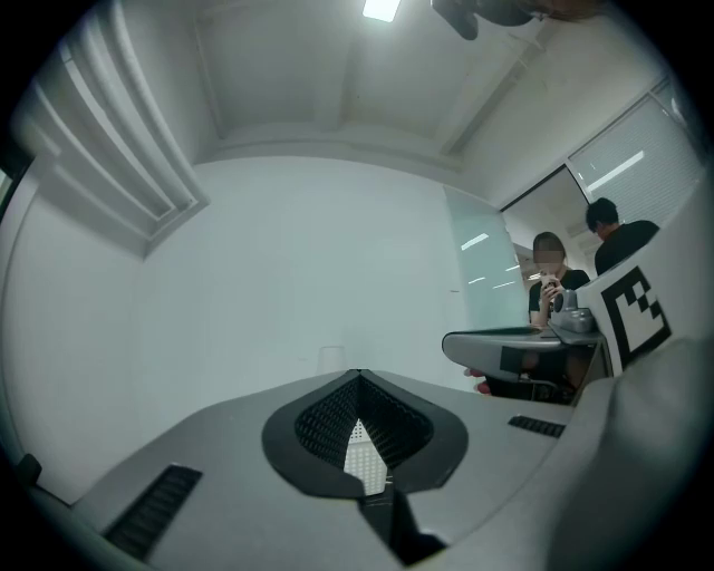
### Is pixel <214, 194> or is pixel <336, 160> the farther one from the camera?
pixel <336, 160>

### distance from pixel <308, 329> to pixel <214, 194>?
121.8 centimetres

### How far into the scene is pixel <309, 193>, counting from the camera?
108.0 centimetres

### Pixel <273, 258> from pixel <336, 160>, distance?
98.8 centimetres

